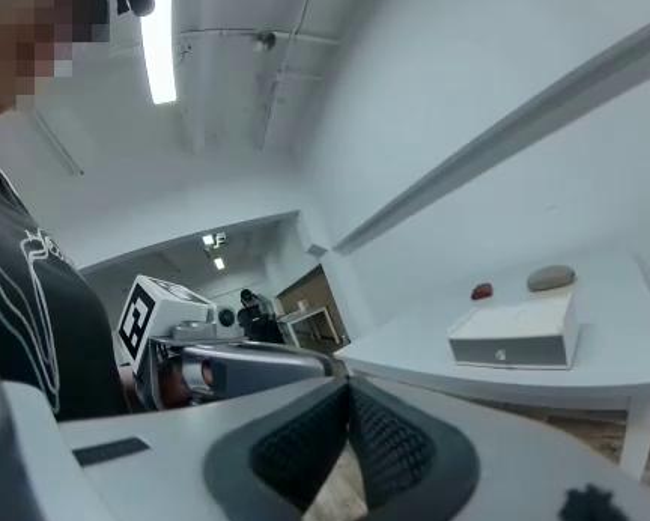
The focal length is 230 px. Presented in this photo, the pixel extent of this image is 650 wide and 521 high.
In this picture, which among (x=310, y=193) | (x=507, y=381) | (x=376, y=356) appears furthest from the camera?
(x=310, y=193)

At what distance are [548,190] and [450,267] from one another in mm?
801

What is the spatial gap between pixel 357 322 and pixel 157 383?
2.567 metres

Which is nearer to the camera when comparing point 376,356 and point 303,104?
point 376,356

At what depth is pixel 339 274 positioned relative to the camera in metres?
2.623

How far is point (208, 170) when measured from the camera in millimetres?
2438

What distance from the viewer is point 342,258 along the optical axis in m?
2.660

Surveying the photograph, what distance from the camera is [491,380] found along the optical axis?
310 mm

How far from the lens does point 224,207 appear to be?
7.952 feet

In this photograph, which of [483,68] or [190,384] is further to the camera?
[483,68]

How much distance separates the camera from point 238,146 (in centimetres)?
261.5

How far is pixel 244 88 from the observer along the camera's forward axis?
1955 mm

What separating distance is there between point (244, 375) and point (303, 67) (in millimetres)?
2459

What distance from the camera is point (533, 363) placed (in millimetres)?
267

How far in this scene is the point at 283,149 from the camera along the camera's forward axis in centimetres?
280.9

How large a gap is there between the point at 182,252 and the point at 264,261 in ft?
6.523

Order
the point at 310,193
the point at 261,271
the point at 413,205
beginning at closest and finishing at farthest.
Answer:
the point at 413,205 → the point at 310,193 → the point at 261,271

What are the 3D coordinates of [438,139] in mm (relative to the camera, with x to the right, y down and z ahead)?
(639, -704, 1118)

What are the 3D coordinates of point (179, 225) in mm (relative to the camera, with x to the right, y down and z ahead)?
(-1556, -374, 2247)

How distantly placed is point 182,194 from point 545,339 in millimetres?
2937

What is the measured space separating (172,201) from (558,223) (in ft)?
10.552

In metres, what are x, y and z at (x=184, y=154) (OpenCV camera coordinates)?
(-1.687, -1.243, 2.380)

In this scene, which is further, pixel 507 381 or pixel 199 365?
pixel 507 381
